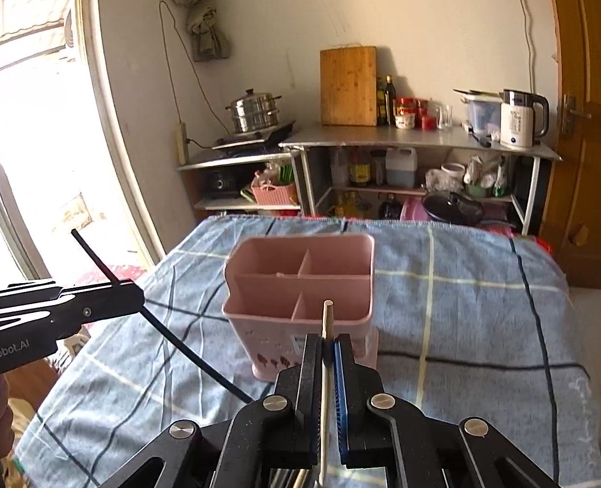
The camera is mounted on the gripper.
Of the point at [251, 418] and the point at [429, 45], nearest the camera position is the point at [251, 418].
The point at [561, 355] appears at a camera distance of 9.6 inches.
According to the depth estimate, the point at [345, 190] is 63.9 inches from the camera.
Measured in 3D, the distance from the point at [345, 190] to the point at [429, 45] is 37.0 inches.
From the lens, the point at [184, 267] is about 22.8 inches away.
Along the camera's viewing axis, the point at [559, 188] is 37.4 inches out.
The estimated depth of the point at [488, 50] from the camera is 40.9 inches.
